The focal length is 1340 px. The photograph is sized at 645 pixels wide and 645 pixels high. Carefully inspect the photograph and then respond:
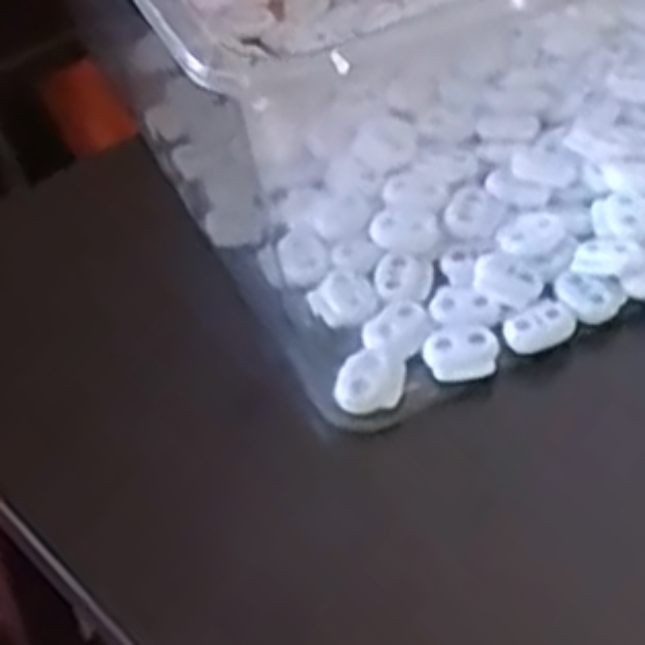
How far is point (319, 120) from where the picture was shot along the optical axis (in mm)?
466

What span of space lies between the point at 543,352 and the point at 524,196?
65mm

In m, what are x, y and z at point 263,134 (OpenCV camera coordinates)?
(-0.020, -0.065, 0.466)

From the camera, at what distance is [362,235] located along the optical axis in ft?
1.447

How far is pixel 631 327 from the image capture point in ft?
1.360

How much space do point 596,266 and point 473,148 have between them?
2.77 inches

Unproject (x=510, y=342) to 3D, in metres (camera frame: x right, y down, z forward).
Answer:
(0.057, 0.006, 0.409)

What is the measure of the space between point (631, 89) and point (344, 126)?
10.6cm

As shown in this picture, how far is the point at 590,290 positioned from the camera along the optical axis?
1.365 ft

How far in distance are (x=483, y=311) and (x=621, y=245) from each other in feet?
0.162

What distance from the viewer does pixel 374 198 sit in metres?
0.453

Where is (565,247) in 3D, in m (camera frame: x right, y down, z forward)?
(0.079, -0.024, 0.429)

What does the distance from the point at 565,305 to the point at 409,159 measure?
0.085 m

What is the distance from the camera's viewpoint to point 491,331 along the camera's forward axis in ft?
1.345

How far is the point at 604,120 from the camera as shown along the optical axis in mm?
468

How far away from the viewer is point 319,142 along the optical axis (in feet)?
1.508

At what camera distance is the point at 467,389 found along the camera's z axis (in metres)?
0.408
